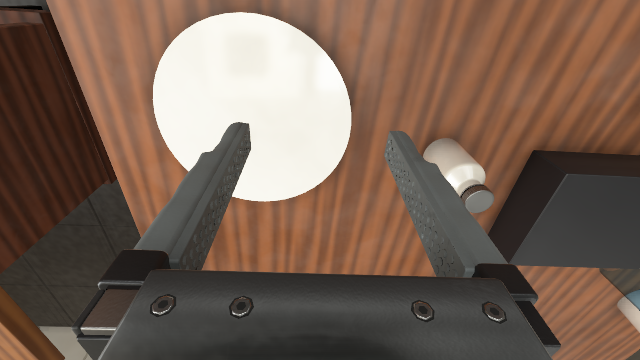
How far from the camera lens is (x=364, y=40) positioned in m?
0.337

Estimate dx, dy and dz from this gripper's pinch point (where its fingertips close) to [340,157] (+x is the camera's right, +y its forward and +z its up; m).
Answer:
(0.030, 0.238, 0.009)

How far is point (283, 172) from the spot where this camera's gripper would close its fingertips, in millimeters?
255

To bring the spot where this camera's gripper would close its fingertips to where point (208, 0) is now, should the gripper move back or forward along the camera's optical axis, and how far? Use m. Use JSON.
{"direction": "forward", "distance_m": 0.146}

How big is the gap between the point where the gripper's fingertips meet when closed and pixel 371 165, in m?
0.279

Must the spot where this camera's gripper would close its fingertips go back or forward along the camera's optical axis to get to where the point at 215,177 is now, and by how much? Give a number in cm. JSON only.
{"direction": "back", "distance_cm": 5.5}

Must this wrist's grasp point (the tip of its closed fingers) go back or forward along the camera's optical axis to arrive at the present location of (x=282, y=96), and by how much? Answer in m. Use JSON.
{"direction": "forward", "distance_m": 0.186}

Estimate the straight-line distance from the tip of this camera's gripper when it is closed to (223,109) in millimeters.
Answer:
241

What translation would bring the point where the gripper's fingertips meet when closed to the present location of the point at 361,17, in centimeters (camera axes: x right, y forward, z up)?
(4.9, 15.7, 16.5)

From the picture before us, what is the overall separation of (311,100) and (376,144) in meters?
0.121

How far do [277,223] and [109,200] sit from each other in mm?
1402

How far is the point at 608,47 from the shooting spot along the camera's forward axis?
346 mm

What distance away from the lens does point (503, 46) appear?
1.126ft

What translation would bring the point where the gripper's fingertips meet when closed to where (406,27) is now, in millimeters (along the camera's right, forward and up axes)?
(103, 164, 157)

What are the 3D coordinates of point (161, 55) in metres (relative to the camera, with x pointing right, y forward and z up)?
(-0.195, 0.343, 0.153)

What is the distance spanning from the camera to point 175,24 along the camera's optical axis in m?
0.325

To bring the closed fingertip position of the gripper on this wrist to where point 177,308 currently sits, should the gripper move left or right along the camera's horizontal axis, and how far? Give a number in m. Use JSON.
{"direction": "left", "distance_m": 0.027}

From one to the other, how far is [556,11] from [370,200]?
0.333 meters

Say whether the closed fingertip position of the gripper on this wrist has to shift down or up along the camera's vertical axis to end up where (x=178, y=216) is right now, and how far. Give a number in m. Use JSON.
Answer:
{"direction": "down", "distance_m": 0.036}

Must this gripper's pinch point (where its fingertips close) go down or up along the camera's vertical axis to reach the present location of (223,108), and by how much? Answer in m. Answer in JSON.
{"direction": "up", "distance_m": 0.068}
